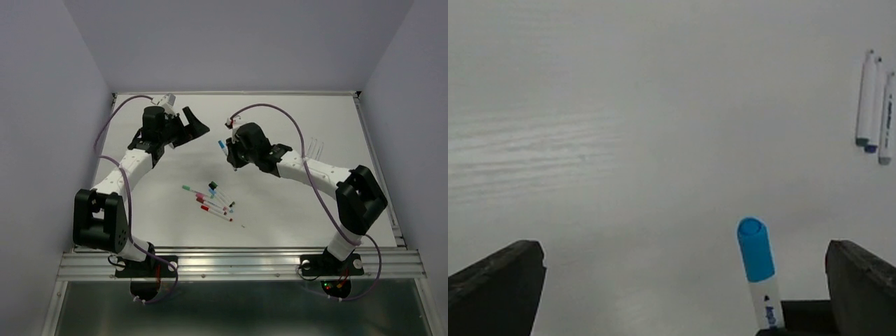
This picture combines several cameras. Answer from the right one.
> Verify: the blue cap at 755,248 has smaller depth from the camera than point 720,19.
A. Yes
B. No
A. Yes
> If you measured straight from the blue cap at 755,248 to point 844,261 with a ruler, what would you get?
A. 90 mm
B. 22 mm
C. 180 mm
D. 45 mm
A. 90 mm
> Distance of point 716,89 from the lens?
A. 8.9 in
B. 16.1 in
B. 16.1 in
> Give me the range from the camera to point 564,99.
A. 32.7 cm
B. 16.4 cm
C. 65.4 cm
A. 32.7 cm
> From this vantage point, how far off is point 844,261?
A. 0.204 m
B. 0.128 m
B. 0.128 m
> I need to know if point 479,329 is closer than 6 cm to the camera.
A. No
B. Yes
A. No
